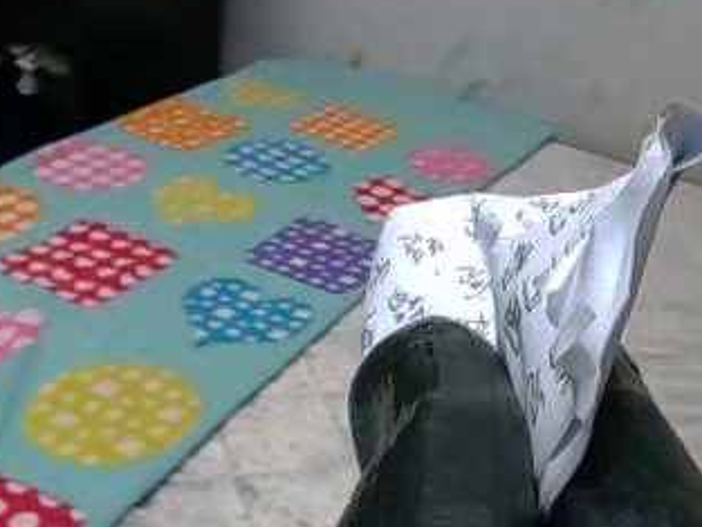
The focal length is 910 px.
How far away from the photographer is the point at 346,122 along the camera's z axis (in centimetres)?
137.0

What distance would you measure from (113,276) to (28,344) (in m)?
0.133

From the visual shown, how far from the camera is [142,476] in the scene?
692 millimetres

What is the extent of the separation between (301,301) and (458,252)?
82.0 cm

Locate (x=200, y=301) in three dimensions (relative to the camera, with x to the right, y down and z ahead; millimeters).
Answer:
(-146, 39, 911)

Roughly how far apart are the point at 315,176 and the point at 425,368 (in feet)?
3.669

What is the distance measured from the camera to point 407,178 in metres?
1.232

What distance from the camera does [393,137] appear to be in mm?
1347

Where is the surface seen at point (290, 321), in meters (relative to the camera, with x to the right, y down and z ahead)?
(-0.058, 0.058, 0.902)

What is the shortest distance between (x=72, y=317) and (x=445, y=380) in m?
0.825

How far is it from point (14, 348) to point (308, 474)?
288 millimetres

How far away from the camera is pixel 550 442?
69mm

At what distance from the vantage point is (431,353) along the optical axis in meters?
0.091

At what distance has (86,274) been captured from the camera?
3.056 ft

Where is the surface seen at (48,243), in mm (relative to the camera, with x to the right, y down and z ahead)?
(-309, -19, 975)

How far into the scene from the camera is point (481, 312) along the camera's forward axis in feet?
0.339

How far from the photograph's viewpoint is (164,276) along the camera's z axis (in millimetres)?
944

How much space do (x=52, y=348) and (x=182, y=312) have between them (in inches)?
4.94
